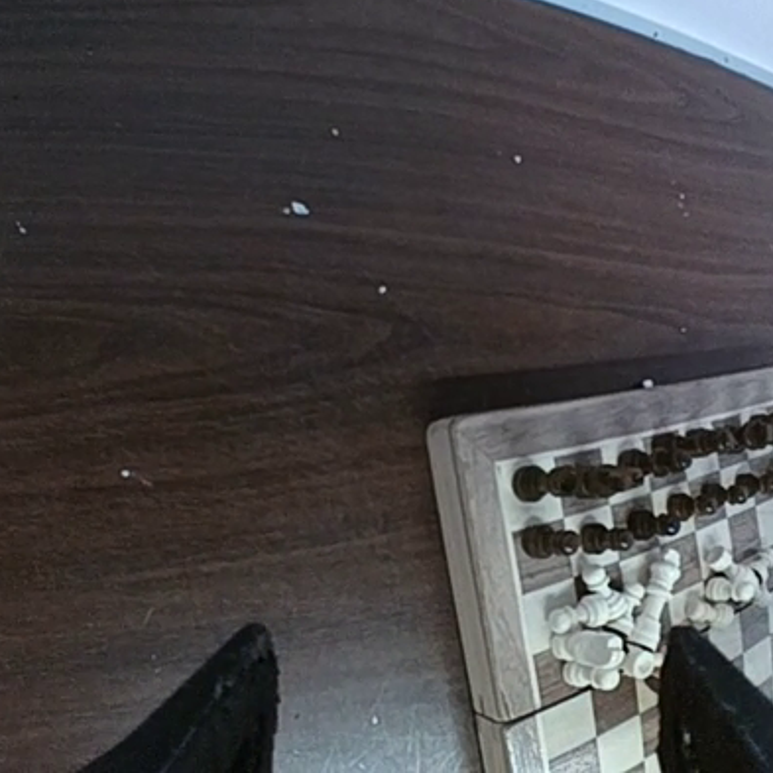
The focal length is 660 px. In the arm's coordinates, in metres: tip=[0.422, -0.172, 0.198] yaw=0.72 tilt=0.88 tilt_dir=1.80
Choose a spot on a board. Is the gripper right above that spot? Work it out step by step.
Board: at (506, 591)
Spot straight below the gripper: (242, 575)
Offset right in the image ≈ 0.113 m
Offset up in the image ≈ -0.005 m
Image right, in the arm's axes = (cos(yaw), sin(yaw)) = (cos(0.72), sin(0.72)) = (0.752, 0.659)
Image up, in the arm's axes = (-sin(yaw), cos(yaw)) = (-0.659, 0.752)
Move = offset right · image right + offset up · image up = 0.113 · (0.752, 0.659) + (-0.005) · (-0.659, 0.752) = (0.088, 0.071) m
New position = tip + move = (0.422, -0.172) + (0.088, 0.071) = (0.510, -0.101) m
Distance to move = √(0.088² + 0.071²) = 0.113 m
Lined up (within 0.02 m)? 0.113 ≥ 0.02, so no
